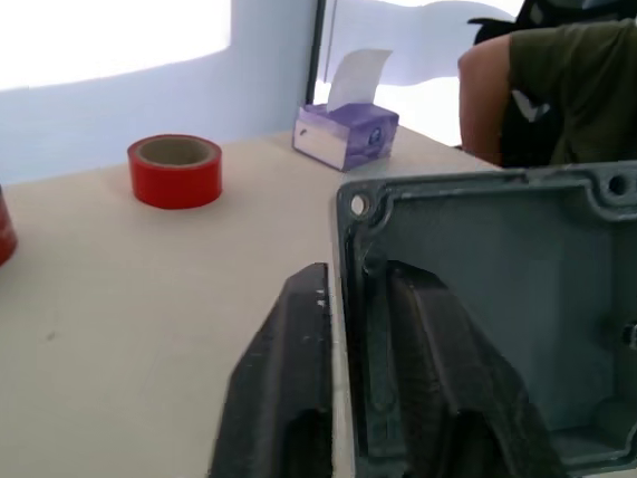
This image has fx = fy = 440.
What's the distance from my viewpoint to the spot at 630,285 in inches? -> Approximately 4.2 in.
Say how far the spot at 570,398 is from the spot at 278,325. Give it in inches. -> Approximately 3.3 in.
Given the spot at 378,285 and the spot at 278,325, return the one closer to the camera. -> The spot at 278,325.
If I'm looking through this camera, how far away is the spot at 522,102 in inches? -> Approximately 35.8 in.
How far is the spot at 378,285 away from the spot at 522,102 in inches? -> Approximately 37.7 in.
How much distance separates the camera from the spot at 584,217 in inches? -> Approximately 4.2 in.
